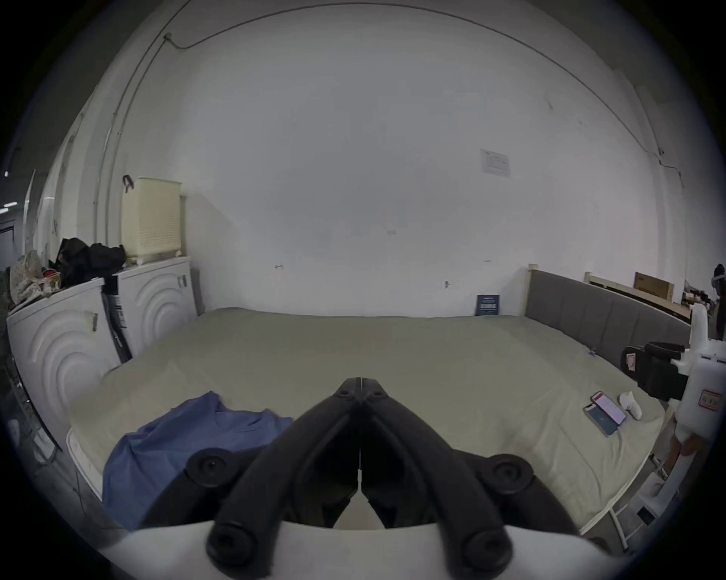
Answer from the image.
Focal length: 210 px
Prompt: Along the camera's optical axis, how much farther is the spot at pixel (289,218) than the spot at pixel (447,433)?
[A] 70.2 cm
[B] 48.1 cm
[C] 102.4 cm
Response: A

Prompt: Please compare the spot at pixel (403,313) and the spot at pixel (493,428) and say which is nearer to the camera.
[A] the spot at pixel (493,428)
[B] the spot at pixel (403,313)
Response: A

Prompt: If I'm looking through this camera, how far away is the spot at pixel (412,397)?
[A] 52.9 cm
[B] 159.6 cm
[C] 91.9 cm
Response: A

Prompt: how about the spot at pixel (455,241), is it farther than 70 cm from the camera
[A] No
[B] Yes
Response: B

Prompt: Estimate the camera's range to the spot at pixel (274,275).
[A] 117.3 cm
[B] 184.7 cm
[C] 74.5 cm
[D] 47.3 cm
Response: A

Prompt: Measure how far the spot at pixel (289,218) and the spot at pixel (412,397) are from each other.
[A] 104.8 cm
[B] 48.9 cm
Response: A

